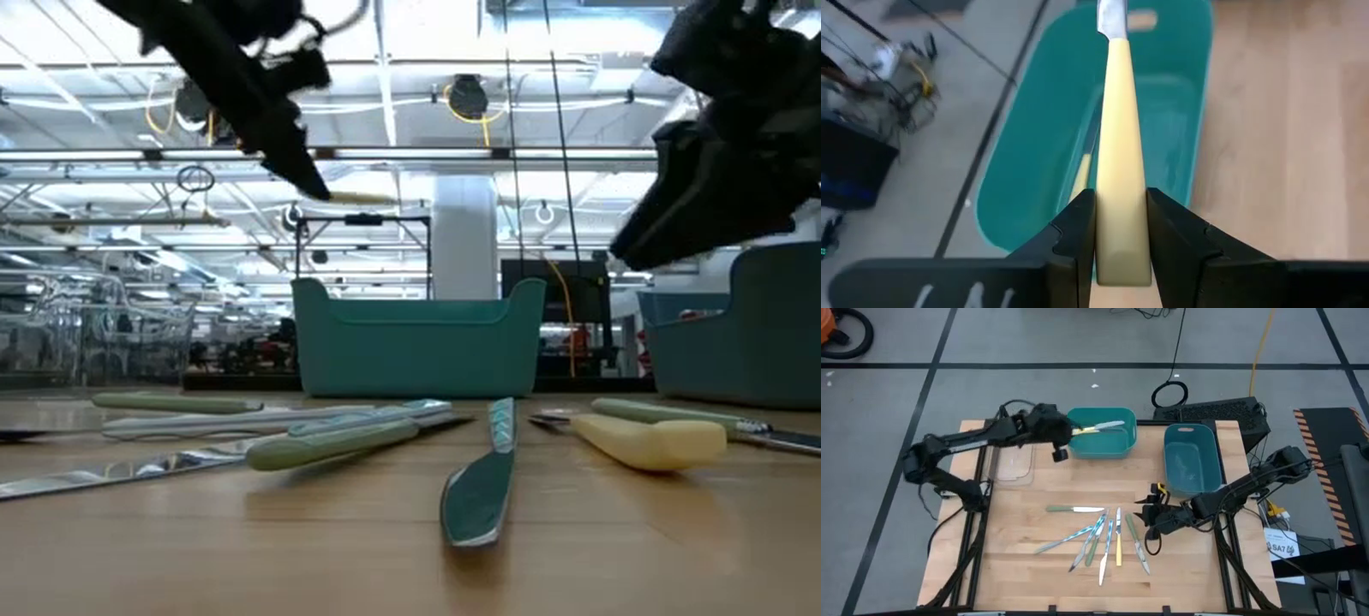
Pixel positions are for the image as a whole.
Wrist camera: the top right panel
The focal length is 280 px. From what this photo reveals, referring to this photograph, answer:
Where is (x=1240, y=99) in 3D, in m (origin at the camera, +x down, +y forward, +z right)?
(-0.069, 0.329, 0.170)

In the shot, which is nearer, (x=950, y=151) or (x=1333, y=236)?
(x=1333, y=236)

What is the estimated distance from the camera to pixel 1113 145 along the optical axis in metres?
0.122

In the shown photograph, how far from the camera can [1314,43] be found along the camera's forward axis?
1.042 feet

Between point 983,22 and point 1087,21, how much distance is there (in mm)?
2253

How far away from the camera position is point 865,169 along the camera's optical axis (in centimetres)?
167.7

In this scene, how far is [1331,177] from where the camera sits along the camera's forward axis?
263mm

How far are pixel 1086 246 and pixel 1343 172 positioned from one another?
0.303 meters

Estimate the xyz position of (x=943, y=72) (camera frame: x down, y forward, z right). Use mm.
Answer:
(-638, 2095, -1167)

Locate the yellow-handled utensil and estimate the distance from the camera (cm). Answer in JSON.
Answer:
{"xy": [1120, 162], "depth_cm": 11.7}

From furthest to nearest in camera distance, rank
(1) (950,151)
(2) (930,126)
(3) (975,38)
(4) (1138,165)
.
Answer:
1. (3) (975,38)
2. (2) (930,126)
3. (1) (950,151)
4. (4) (1138,165)

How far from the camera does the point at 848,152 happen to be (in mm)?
1585

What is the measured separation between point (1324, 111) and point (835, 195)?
218.4 cm

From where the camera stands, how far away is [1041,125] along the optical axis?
33.5cm

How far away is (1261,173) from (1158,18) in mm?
200

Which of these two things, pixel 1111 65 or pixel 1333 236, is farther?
pixel 1333 236

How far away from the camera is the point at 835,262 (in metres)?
1.710

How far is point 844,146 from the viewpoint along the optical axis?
1.564 metres
